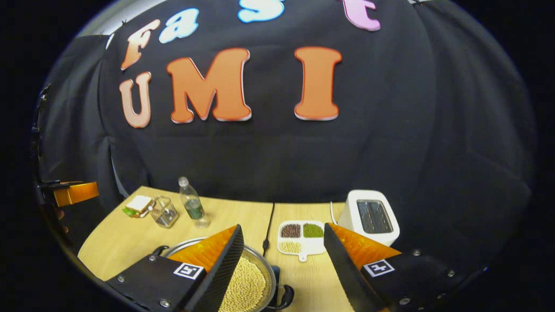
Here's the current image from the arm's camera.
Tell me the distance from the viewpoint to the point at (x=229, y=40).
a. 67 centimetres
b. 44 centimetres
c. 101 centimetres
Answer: b.
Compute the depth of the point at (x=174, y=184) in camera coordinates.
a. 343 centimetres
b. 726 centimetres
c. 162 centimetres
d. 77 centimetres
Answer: d.
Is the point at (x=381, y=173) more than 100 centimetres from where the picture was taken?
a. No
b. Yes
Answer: a.
